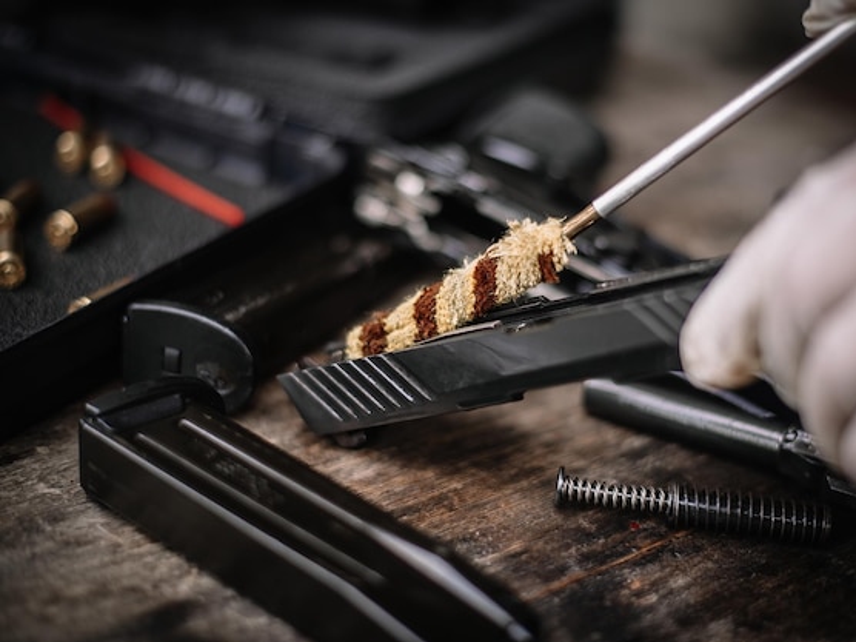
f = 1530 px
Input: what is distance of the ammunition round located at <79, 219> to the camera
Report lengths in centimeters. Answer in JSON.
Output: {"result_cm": 54.5}
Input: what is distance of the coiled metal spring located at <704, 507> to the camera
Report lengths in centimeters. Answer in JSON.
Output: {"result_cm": 44.9}
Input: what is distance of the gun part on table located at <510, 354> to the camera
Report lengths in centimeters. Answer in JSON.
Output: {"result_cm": 42.3}
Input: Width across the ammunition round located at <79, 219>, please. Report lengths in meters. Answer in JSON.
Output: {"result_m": 0.012}
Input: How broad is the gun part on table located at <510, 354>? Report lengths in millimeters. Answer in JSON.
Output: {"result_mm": 24}
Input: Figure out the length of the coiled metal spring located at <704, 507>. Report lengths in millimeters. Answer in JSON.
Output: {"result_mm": 81}
